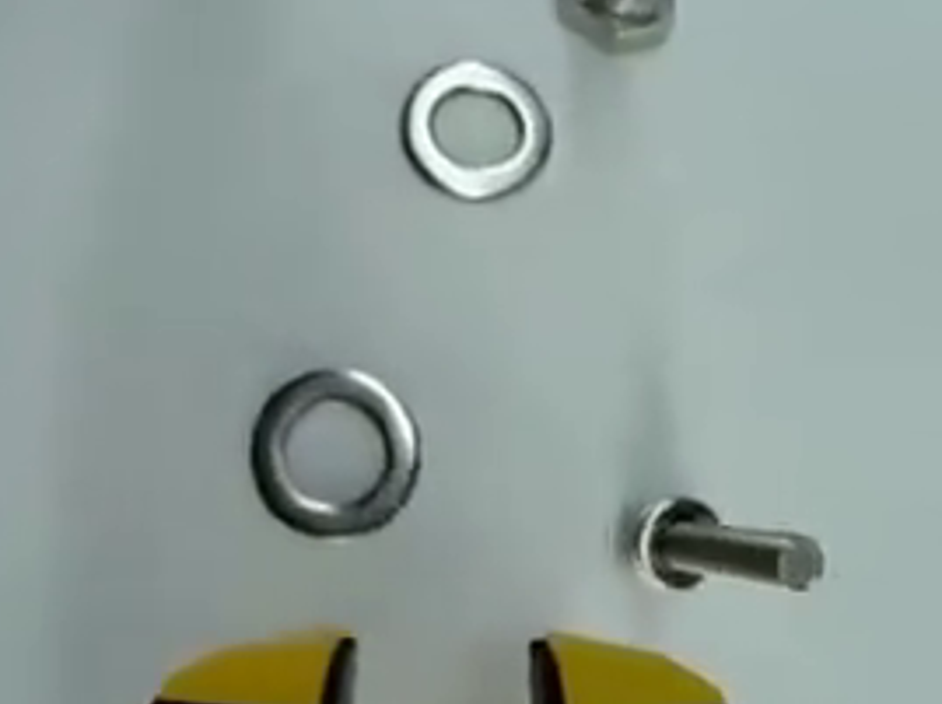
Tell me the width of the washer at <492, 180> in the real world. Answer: About 35 millimetres.
